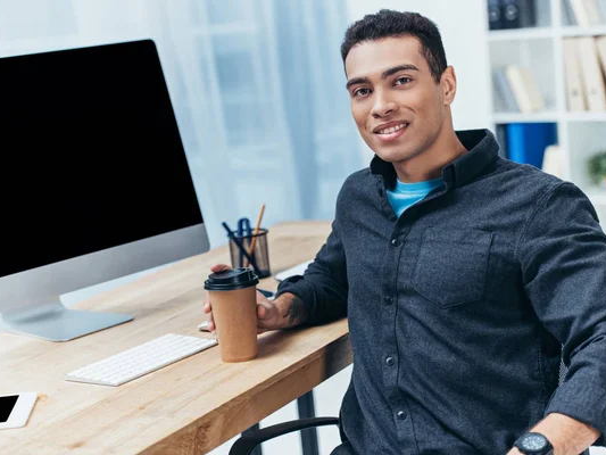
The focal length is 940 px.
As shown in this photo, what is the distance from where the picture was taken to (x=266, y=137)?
13.4 feet

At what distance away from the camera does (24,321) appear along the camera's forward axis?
1.87 m

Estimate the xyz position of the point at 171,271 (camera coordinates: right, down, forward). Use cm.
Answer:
(-32, 11, 228)

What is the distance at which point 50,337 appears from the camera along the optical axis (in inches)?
70.0

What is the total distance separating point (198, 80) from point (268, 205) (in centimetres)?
74

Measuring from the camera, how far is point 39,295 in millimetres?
1772

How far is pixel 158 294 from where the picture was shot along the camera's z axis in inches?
81.7

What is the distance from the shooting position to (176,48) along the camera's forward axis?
3.55 metres

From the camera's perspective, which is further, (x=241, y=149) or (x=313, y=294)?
(x=241, y=149)

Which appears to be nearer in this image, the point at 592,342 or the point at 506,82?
the point at 592,342

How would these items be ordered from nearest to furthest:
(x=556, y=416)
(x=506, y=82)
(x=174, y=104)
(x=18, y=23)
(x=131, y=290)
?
(x=556, y=416) → (x=131, y=290) → (x=18, y=23) → (x=174, y=104) → (x=506, y=82)

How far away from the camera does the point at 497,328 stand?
144 centimetres

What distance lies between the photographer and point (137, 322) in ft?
6.10

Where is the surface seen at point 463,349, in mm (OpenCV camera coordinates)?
(246, 188, 1453)

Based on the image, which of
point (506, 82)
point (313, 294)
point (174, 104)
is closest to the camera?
point (313, 294)

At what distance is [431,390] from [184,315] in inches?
23.3

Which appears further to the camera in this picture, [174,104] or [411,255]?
[174,104]

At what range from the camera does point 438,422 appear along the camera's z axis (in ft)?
4.85

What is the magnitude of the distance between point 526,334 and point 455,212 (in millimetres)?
225

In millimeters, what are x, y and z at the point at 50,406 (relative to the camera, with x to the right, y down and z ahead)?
(-382, 271, 1425)

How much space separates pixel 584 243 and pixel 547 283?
77 mm

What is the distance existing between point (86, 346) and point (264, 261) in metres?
0.55

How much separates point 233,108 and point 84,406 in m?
2.58
